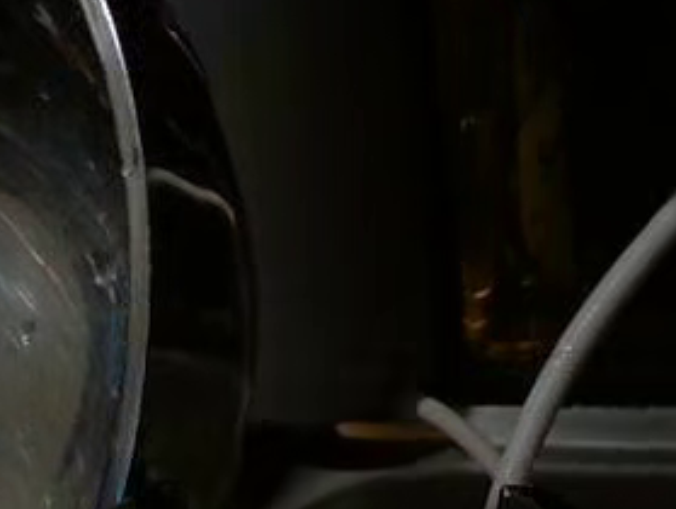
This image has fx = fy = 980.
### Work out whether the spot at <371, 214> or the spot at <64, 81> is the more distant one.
The spot at <371, 214>.

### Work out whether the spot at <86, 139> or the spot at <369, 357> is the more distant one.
The spot at <369, 357>.

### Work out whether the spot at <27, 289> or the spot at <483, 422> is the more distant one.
The spot at <483, 422>.

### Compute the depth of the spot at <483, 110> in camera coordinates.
0.424 m.

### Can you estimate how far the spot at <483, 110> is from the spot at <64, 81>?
0.299 m.

